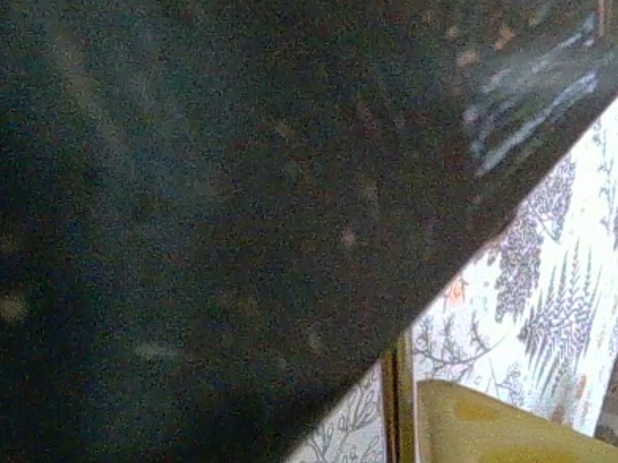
- pixel (549, 242)/pixel (169, 43) farther from lens: Pixel (549, 242)
- pixel (544, 348) or pixel (574, 397) nearer camera: Pixel (544, 348)
- camera depth of pixel (418, 5): 56 millimetres
- pixel (523, 13) camera distance: 65 millimetres
